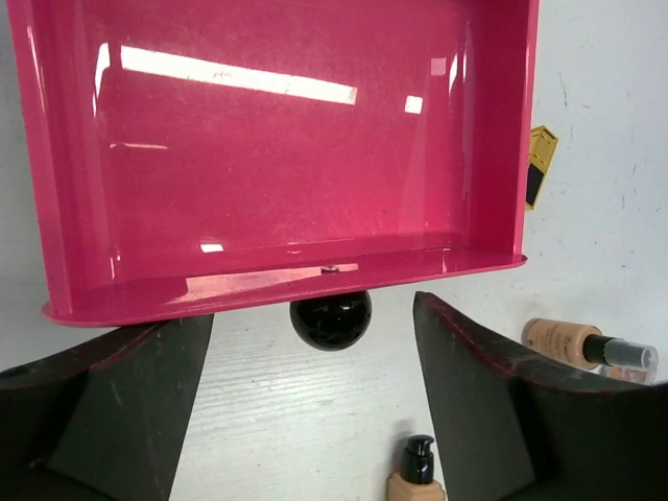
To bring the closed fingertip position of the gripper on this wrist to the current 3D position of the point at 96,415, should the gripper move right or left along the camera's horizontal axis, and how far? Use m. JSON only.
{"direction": "left", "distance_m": 0.038}

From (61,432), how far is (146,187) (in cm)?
9.5

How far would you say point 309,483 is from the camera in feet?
0.933

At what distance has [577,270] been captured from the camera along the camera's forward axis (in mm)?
403

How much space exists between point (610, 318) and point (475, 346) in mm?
426

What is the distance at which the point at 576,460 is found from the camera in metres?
0.055

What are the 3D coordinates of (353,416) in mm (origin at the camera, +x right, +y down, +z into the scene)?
(20, 119, 299)

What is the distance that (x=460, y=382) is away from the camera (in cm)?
9.4

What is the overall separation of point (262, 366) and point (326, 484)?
0.328 ft

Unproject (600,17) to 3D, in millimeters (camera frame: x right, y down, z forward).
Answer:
(289, -250, 427)

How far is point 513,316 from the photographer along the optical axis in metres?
0.366

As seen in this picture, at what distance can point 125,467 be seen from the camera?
0.287ft

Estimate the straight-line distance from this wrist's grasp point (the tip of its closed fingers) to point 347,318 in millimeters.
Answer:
25

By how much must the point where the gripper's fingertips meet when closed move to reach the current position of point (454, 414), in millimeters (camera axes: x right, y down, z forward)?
(36, 22, -51)

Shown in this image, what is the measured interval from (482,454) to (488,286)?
0.974ft

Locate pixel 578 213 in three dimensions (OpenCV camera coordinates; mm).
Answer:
(253, -41, 406)

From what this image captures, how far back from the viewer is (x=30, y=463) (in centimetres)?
6.3

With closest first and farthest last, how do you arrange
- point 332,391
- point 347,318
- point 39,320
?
point 347,318 < point 39,320 < point 332,391

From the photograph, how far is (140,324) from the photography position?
0.356 feet

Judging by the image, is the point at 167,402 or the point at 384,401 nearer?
the point at 167,402

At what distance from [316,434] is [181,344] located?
200 mm

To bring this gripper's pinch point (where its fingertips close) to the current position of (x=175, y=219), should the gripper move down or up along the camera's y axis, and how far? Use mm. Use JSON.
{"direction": "up", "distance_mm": 29}

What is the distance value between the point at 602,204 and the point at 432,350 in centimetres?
40.5

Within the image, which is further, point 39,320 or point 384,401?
point 384,401

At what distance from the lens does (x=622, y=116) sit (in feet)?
1.442

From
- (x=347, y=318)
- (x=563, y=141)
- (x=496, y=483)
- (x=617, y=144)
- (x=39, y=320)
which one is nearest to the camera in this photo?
(x=496, y=483)
